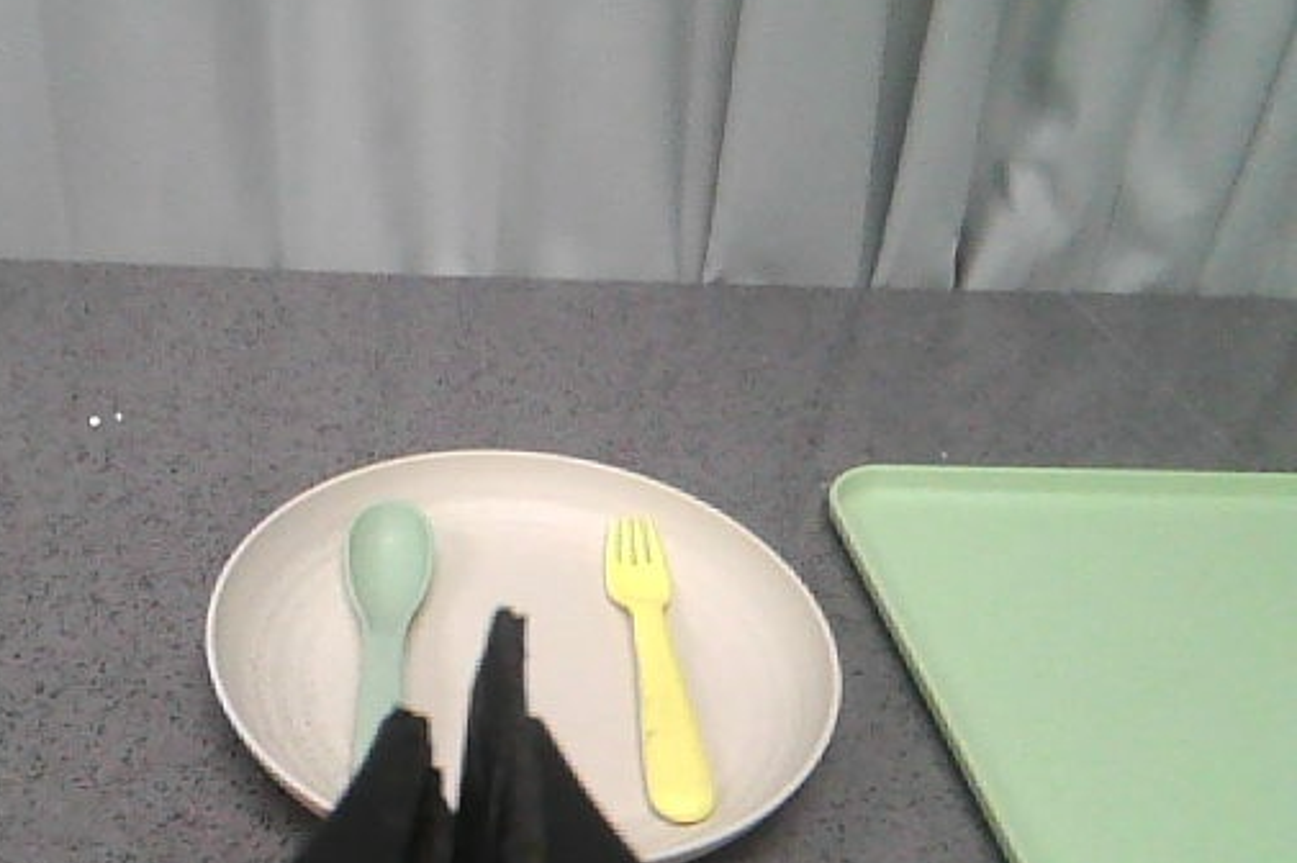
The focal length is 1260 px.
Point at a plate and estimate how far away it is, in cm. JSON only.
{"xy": [517, 517], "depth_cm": 53.9}
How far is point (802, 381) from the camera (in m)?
0.69
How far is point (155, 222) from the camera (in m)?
0.74
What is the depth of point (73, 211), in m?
0.73
